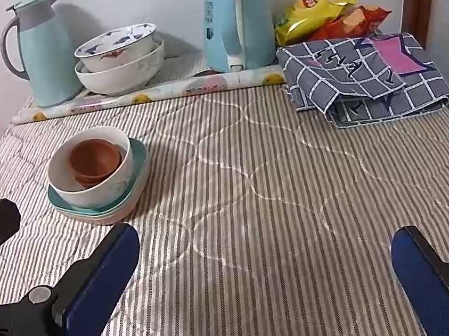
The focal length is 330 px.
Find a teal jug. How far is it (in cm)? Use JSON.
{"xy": [237, 18], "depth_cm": 54.8}
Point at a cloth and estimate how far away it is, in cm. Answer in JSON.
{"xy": [263, 299], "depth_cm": 30.4}
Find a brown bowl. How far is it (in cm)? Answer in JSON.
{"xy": [92, 159], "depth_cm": 40.0}
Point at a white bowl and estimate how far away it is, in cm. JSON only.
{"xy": [127, 78], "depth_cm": 56.4}
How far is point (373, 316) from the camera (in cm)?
27.7
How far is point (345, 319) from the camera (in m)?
0.28
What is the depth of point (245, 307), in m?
0.30
